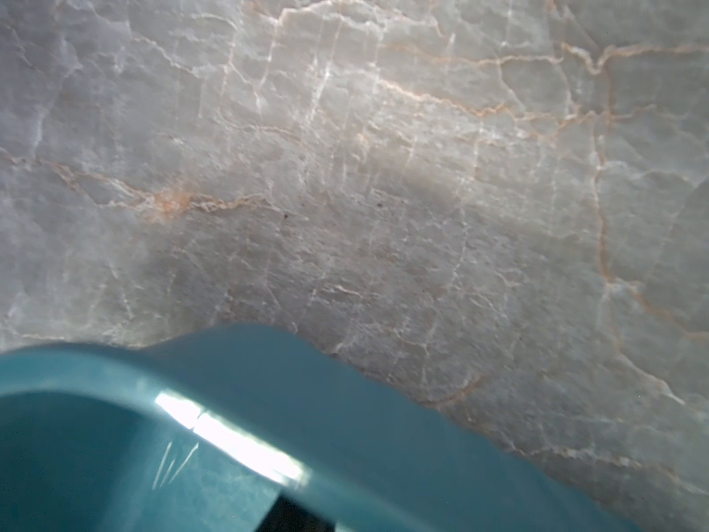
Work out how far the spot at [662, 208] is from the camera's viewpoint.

3.7in

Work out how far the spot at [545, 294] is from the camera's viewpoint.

3.9in

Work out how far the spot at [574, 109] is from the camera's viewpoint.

3.7in

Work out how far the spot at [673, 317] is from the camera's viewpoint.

3.7in

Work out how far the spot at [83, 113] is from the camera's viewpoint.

4.5in

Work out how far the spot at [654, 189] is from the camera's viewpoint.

3.6in

